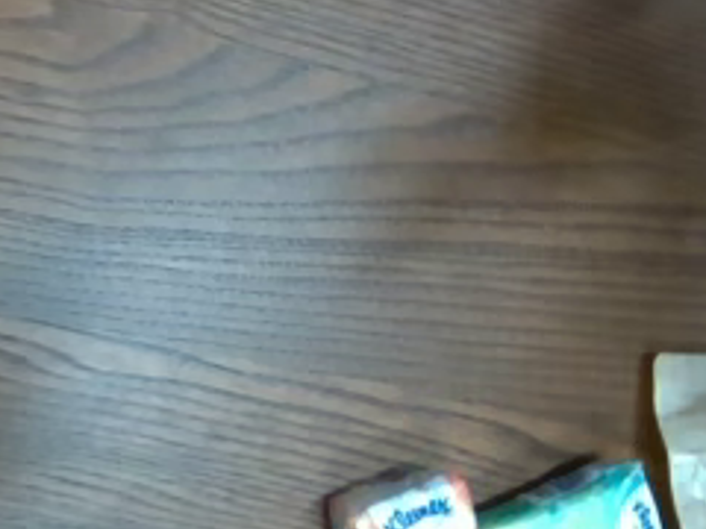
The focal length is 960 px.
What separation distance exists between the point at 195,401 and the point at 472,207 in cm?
14.3

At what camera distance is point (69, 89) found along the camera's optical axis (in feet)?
1.160

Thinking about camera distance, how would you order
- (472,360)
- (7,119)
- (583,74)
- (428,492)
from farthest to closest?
(583,74)
(472,360)
(428,492)
(7,119)

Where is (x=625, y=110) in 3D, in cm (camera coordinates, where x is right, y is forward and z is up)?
(11.2, 45.7, 6.5)

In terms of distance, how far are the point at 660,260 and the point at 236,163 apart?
0.647 ft

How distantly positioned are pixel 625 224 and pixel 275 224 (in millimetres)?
160

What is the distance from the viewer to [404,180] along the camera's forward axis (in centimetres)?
41.0

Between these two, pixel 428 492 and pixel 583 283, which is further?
pixel 583 283

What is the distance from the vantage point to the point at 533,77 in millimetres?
439

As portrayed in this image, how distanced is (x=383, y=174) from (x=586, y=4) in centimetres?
12.1

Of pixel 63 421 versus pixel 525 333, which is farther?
pixel 525 333

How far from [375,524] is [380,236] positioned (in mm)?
116

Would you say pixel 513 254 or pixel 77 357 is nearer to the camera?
pixel 77 357

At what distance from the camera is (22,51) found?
1.138ft

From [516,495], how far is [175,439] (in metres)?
0.152

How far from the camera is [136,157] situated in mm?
363

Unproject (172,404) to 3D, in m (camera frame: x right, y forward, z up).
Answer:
(-0.069, 0.363, -0.054)

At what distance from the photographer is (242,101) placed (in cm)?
38.3

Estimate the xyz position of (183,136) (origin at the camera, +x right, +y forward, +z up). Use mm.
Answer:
(-66, 371, 50)

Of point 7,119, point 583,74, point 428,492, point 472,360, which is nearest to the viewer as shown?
point 7,119

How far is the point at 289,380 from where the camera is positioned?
38.4 centimetres

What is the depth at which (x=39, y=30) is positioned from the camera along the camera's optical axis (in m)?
0.350

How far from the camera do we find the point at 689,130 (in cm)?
47.0
